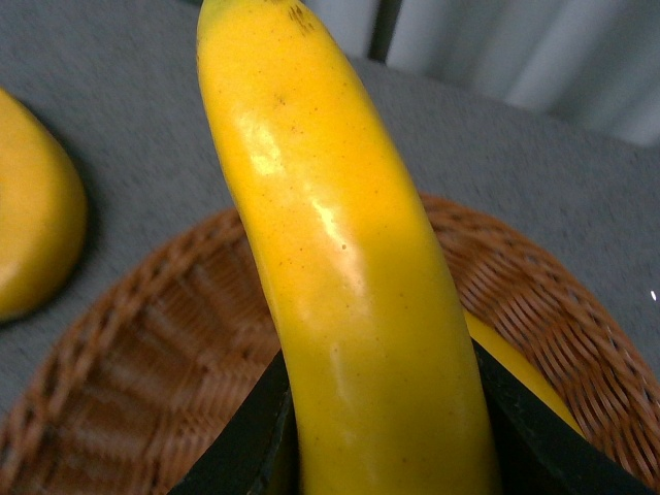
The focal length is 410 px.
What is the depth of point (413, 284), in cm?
6.9
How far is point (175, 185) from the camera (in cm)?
30.0
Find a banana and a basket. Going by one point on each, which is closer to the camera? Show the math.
Banana: at (358, 284), depth ≈ 6.7 cm
Basket: at (159, 415), depth ≈ 19.4 cm
Comparison: 6.7 < 19.4
Closer: banana
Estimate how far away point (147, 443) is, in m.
0.187
